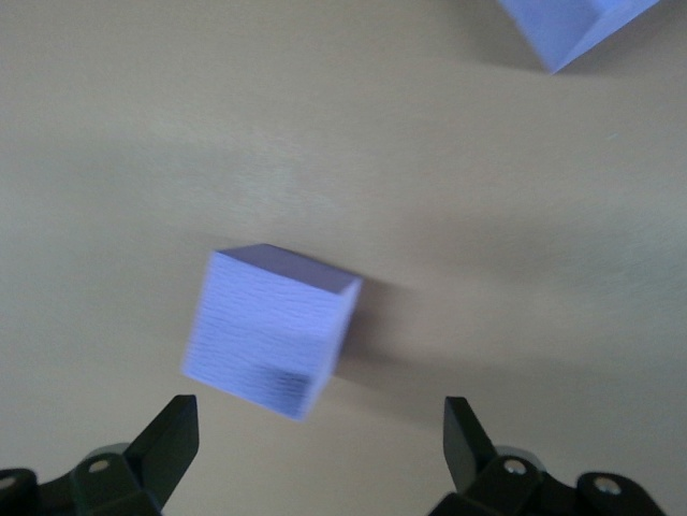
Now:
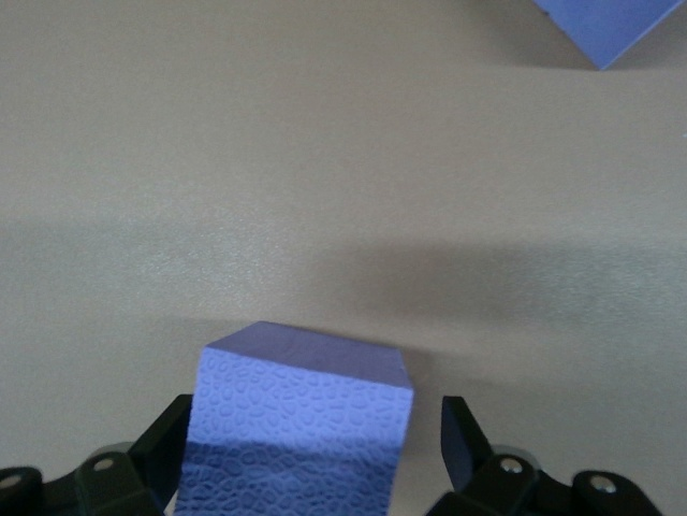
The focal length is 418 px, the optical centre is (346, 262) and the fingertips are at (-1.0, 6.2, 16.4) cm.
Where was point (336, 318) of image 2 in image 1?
[320, 249]
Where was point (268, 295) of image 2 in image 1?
[272, 224]
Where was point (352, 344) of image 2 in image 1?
[325, 268]
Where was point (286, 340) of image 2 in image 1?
[277, 257]
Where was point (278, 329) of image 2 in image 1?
[275, 250]
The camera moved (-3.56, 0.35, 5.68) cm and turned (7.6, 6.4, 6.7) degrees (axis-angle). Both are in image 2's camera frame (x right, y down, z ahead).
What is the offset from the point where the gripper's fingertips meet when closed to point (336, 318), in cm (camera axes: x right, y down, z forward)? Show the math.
In image 1: (320, 249)
Lens distortion: small
With the camera's turn undone = (320, 249) rotated by (-7.6, -6.4, -6.7) degrees = (274, 311)
Parallax in x = 274 - 336 = -62 px
Pixels from centre = 274 - 346 = -72 px
Depth = (focal length * move right - pixels from centre * move ahead) / parallax = (418 * (-3.56) - (-72) * 5.68) / (-62) = (-1488.08 - (-408.96)) / (-62) = -1079.12 / (-62) = 17.4 cm
Right of the camera = (x - centre x) * depth / focal length = (336 - 346) * 17.4 / 418 = -0.4 cm
Down from the camera = (y - centre y) * depth / focal length = (318 - 262) * 17.4 / 418 = 2.3 cm
Offset = (right, down, depth) - fingertips = (-0.4, 2.3, 17.4) - (-1.0, 6.2, 16.4) = (0.6, -3.9, 1.0) cm
Is that point where the fingertips would close? no
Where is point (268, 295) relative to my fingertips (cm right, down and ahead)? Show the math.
In image 1: (272, 224)
Lens distortion: small
With the camera's turn undone = (272, 224) rotated by (-7.6, -6.4, -6.7) degrees = (222, 291)
Parallax in x = 222 - 268 = -46 px
Pixels from centre = 222 - 346 = -124 px
Depth = (focal length * move right - pixels from centre * move ahead) / parallax = (418 * (-3.56) - (-124) * 5.68) / (-46) = (-1488.08 - (-704.32)) / (-46) = -783.76 / (-46) = 17.0 cm
Right of the camera = (x - centre x) * depth / focal length = (268 - 346) * 17.0 / 418 = -3.2 cm
Down from the camera = (y - centre y) * depth / focal length = (295 - 262) * 17.0 / 418 = 1.3 cm
Offset = (right, down, depth) - fingertips = (-3.2, 1.3, 17.0) - (-1.0, 6.2, 16.4) = (-2.2, -4.9, 0.6) cm
Is that point where the fingertips would close? no
